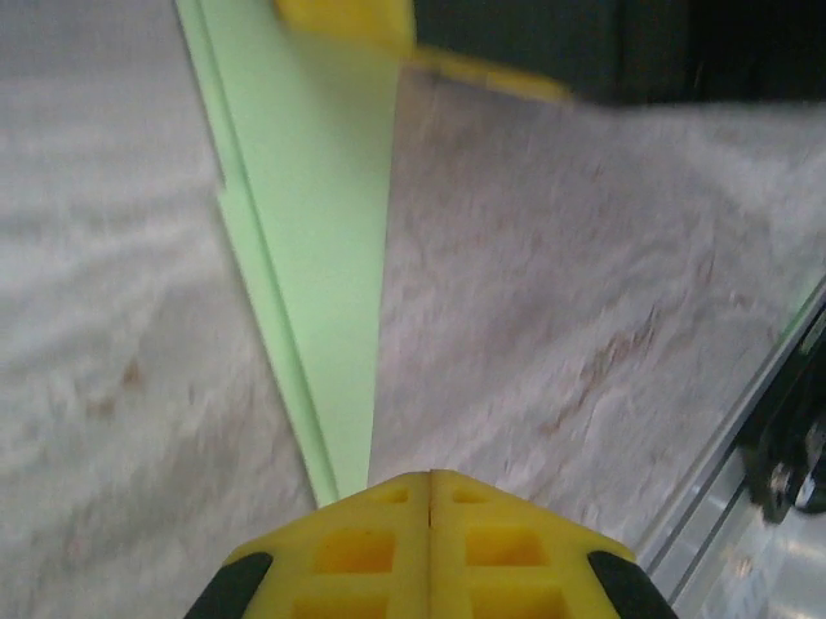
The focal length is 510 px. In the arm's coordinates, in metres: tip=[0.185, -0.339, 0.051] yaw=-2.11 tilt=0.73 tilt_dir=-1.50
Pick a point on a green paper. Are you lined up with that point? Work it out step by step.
Green paper: pixel (300, 106)
Spot straight below the gripper: (333, 446)
Error right in the picture ≈ -0.009 m
Error up in the picture ≈ 0.079 m
Picture right, in the arm's axes = (cos(yaw), sin(yaw)) = (cos(-2.11), sin(-2.11)) = (-0.513, -0.858)
Picture up, in the arm's axes = (-sin(yaw), cos(yaw)) = (0.858, -0.513)
Move = error right * picture right + error up * picture up = -0.009 * (-0.513, -0.858) + 0.079 * (0.858, -0.513) = (0.072, -0.033) m
New position = tip + move = (0.185, -0.339) + (0.072, -0.033) = (0.257, -0.372) m
Distance to move = sqrt(0.072^2 + (-0.033)^2) = 0.079 m
Lined up (within 0.02 m)? 0.079 >= 0.02, so no
